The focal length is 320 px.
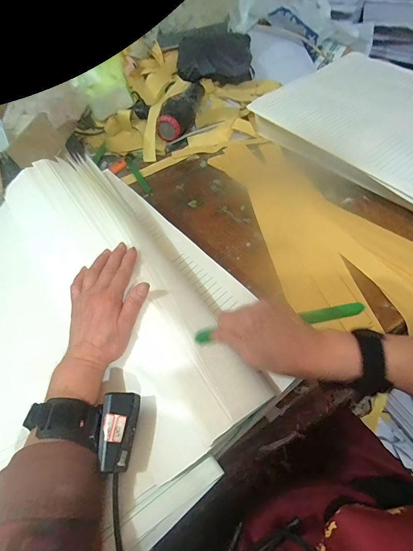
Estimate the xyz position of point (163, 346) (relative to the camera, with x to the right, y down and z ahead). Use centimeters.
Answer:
(-4.7, 7.8, 34.9)

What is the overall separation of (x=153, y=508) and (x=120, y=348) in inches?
5.98

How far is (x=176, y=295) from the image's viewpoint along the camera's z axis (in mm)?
385

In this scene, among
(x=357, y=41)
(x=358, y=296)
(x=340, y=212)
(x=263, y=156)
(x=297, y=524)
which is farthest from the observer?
(x=357, y=41)

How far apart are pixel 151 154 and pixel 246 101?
1.154ft

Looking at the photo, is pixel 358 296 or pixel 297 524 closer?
pixel 297 524

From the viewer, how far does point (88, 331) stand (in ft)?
1.167

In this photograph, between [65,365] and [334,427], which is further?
[334,427]

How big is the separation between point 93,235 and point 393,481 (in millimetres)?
574

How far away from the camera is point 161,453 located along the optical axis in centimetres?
31.1

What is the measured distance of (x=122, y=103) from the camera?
80.7 cm

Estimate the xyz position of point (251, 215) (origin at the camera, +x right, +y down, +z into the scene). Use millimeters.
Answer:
(91, -120, 639)

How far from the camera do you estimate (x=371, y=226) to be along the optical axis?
1.928 ft

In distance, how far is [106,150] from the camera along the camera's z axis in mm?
774

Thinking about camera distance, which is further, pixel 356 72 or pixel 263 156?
pixel 356 72

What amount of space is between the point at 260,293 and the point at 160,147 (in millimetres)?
494

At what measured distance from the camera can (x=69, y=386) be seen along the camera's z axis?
0.318 m

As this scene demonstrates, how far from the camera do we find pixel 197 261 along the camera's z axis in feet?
1.556

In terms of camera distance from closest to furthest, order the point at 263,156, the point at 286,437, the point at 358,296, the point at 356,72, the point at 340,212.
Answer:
1. the point at 286,437
2. the point at 358,296
3. the point at 340,212
4. the point at 263,156
5. the point at 356,72

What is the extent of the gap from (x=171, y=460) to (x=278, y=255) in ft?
1.237

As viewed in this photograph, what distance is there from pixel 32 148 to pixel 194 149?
14.46 inches

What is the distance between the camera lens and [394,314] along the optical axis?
19.41 inches

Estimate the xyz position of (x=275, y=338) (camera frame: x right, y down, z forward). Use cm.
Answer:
(6.7, 6.1, 30.6)
